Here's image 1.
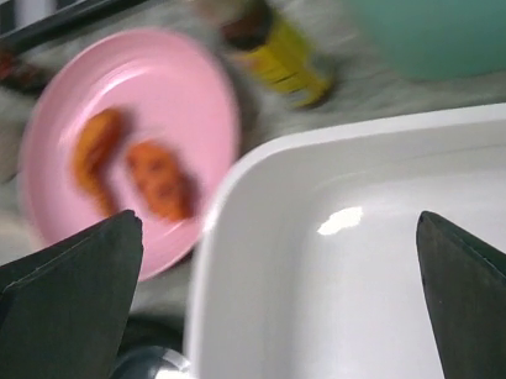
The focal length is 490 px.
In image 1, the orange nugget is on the left.
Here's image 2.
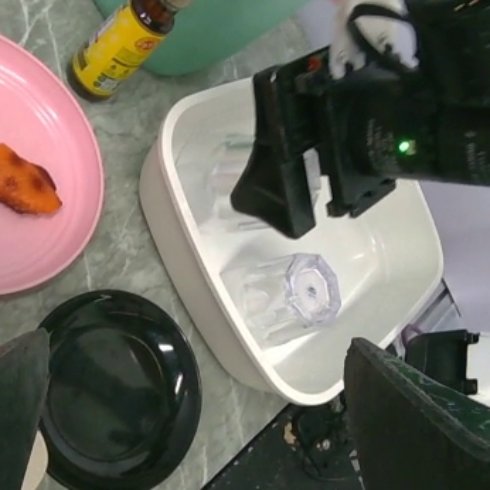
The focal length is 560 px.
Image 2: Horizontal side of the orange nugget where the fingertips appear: right
